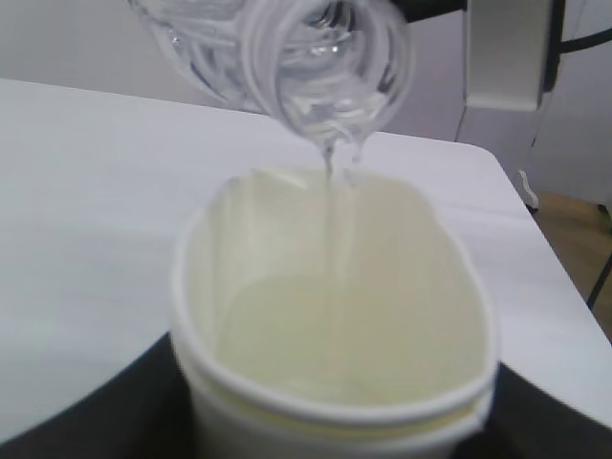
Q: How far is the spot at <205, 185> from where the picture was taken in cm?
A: Roughly 37.1 cm
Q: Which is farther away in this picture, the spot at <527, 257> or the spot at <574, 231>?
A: The spot at <574, 231>
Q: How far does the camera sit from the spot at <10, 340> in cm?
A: Roughly 22.1 cm
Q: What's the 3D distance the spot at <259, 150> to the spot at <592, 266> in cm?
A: Roughly 123.4 cm
